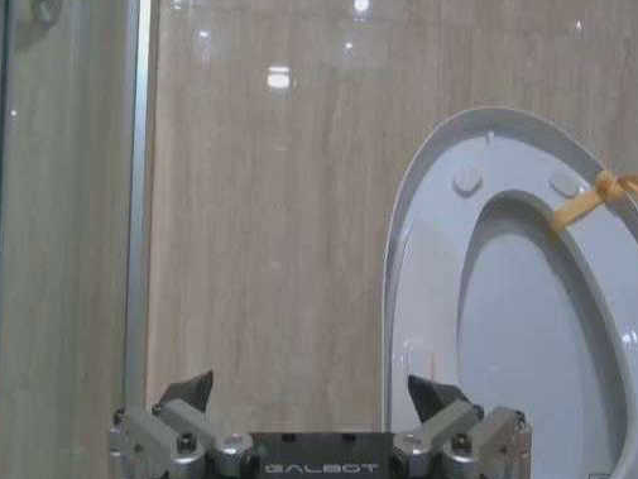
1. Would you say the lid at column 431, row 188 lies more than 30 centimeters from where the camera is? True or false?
true
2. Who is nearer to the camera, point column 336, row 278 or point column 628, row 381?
point column 628, row 381
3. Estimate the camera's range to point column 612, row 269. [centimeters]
roughly 54.1 centimeters
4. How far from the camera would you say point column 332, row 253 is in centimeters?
roughly 80.7 centimeters
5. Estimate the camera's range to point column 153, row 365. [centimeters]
roughly 74.3 centimeters
